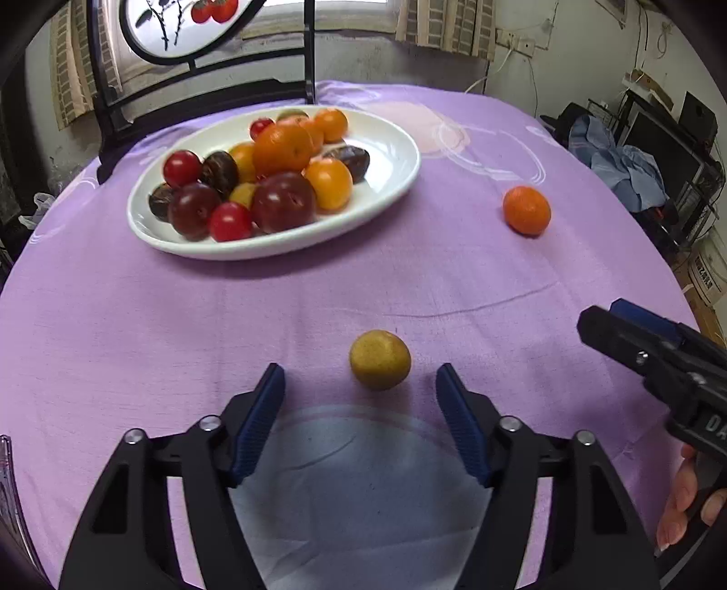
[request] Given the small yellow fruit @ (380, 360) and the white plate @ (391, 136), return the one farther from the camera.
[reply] Looking at the small yellow fruit @ (380, 360) and the white plate @ (391, 136), the one further back is the white plate.
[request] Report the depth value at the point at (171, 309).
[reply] Along the camera's viewing axis, the point at (171, 309) is 14.6 centimeters out.
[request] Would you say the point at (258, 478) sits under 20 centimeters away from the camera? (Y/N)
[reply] Y
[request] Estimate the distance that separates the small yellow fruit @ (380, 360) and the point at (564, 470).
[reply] The segment joining the small yellow fruit @ (380, 360) and the point at (564, 470) has a length of 8.5 centimeters.
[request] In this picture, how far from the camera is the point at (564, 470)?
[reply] The image puts the point at (564, 470) at a depth of 5.5 centimeters.
